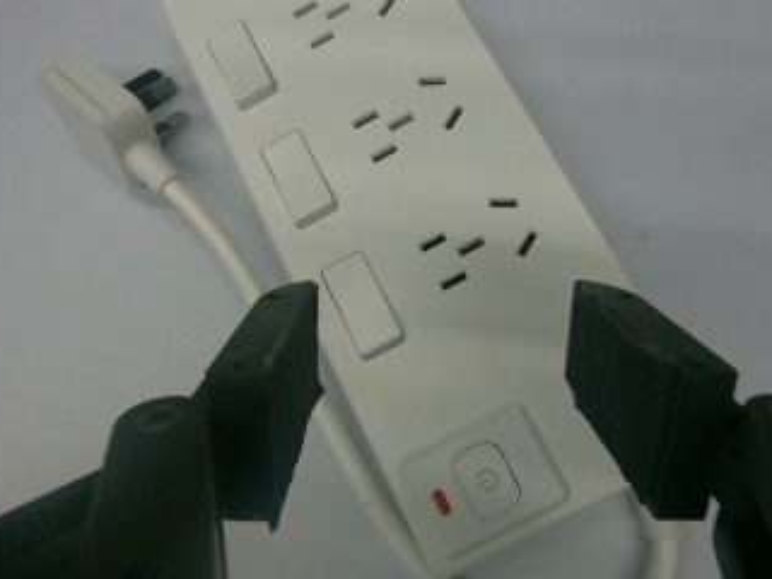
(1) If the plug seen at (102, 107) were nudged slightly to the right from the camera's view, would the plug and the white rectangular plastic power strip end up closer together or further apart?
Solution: closer together
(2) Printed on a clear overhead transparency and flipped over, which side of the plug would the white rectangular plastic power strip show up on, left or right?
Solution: left
